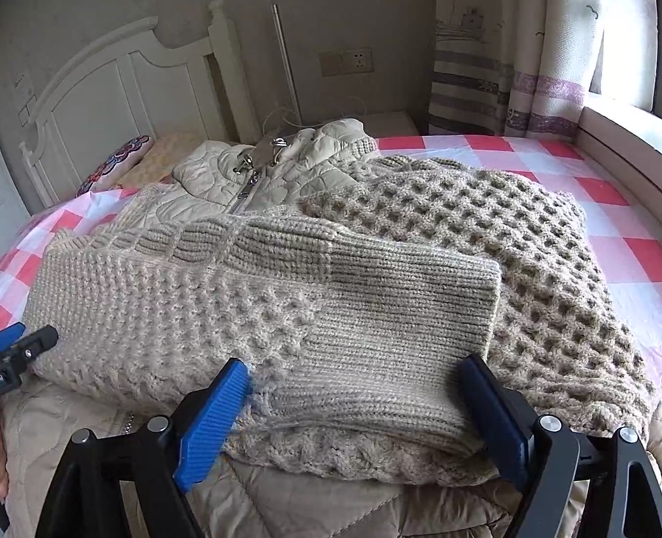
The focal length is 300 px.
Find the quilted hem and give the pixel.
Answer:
(303,515)

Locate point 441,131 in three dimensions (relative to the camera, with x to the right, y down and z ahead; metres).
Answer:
(0.293, -0.378, 0.734)

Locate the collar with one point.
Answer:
(274,165)

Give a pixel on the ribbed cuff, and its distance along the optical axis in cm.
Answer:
[402, 313], 12.4 cm

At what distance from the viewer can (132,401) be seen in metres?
0.12

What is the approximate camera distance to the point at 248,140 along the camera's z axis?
1.07 metres

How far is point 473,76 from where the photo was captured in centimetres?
58.4

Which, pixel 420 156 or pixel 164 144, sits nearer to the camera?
pixel 420 156

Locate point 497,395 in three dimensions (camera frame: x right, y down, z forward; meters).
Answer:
(0.050, 0.038, 0.077)

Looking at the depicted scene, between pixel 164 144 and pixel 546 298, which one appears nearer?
pixel 546 298

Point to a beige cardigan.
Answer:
(303,303)

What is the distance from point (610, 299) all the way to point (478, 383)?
0.10 meters

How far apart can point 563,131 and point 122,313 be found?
0.56m

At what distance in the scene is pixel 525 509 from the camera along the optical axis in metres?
0.04

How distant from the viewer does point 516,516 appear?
37 mm

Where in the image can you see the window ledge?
[648,155]

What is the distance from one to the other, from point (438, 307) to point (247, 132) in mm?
1136

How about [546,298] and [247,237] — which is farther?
[247,237]

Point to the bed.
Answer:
(648, 263)

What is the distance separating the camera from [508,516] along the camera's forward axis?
0.229ft

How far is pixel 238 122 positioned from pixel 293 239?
1080 millimetres

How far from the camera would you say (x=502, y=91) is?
18.50 inches

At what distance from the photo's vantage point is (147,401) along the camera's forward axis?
12.0 centimetres
